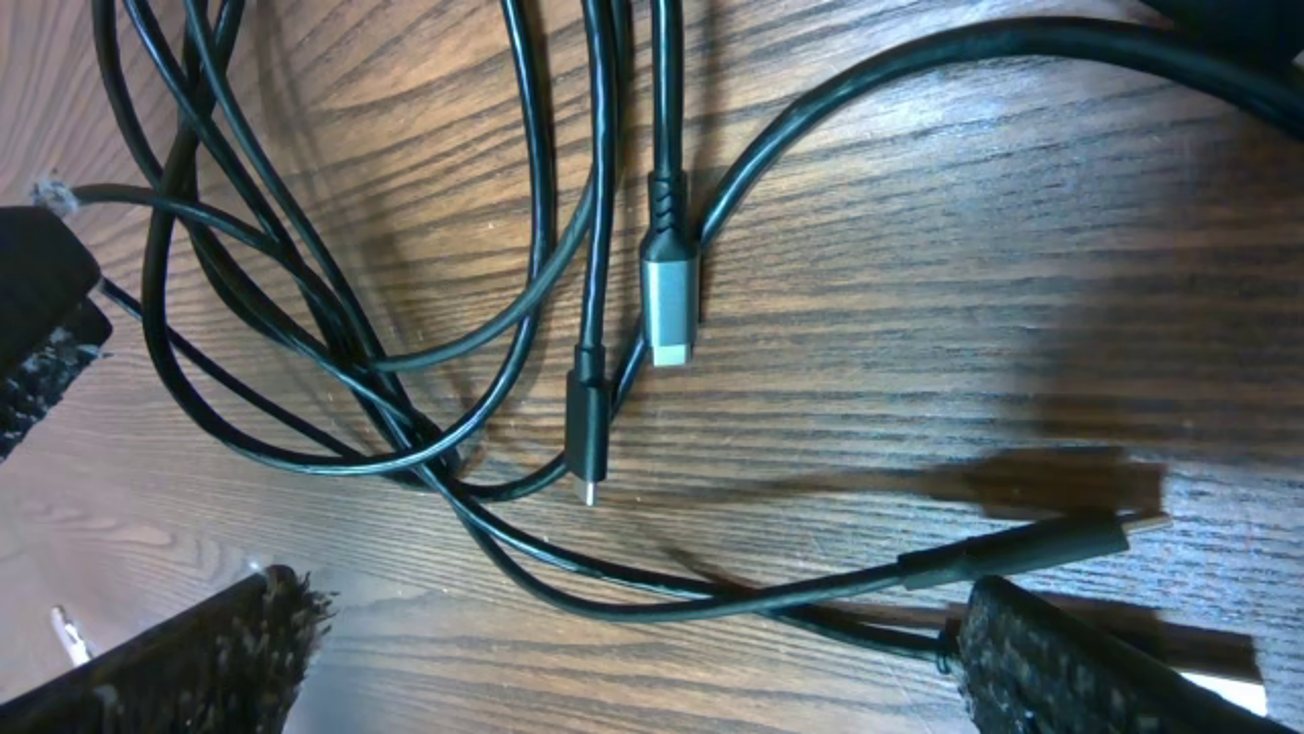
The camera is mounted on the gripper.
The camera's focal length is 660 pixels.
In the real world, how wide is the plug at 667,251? 11mm or so.
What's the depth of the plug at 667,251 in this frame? The camera is 121mm from the plug at 667,251.
